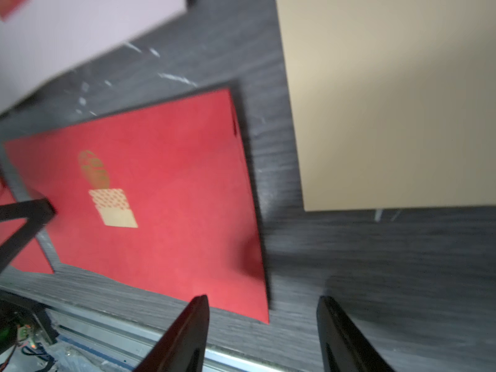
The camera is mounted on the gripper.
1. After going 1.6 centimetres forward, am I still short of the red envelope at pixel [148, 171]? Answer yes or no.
yes
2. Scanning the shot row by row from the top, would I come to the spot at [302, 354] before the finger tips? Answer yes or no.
no
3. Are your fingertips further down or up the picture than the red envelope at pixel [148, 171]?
down
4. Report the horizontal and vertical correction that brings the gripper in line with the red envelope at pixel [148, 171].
left by 6.5 centimetres / up by 4.5 centimetres
